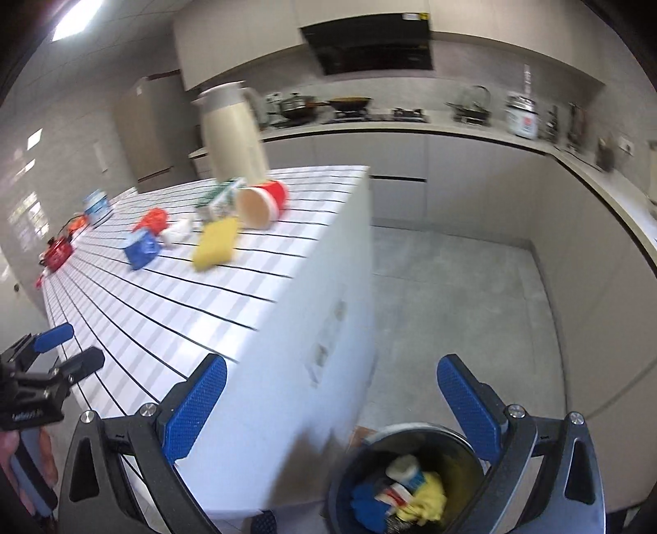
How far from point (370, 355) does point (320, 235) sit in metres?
0.679

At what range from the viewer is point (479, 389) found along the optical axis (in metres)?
0.076

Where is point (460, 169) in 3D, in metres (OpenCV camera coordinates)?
(0.820, -0.721, 1.325)

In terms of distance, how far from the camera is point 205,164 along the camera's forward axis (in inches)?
77.44

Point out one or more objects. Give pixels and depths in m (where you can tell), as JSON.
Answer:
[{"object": "sponge", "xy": [216, 245], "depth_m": 0.326}, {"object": "black trash bin", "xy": [411, 485]}]

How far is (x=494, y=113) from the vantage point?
1302 mm

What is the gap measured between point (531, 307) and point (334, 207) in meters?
1.412

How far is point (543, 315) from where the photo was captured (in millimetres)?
1074

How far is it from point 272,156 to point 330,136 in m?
0.511

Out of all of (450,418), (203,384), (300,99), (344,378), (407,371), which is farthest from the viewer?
(300,99)

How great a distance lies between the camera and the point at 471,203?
4.769ft

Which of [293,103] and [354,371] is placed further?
[293,103]

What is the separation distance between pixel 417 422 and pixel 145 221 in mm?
1125

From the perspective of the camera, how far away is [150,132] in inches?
61.80

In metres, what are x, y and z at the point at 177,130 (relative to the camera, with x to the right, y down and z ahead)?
(-1.485, -1.465, 1.759)

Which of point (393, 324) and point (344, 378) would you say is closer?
point (344, 378)

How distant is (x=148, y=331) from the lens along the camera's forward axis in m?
0.252

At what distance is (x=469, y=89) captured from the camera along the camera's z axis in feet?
4.134
